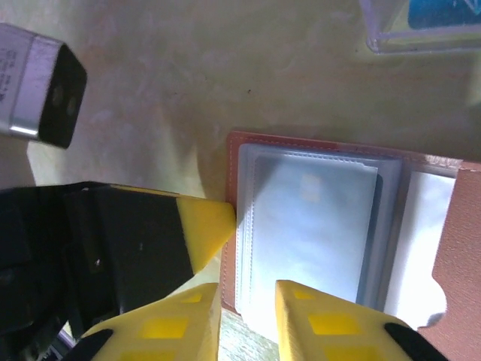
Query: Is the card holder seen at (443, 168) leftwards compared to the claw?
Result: no
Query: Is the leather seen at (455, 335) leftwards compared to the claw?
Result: no
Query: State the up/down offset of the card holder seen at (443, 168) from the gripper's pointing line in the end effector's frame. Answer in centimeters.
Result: 3.2 cm up
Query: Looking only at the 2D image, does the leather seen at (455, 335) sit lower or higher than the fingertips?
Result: lower
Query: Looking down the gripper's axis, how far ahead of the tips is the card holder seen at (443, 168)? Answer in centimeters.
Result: 2.7 cm
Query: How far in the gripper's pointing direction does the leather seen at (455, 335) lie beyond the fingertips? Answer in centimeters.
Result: 0.7 cm
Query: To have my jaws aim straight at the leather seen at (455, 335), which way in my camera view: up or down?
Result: down
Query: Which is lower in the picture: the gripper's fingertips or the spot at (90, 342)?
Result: the spot at (90, 342)
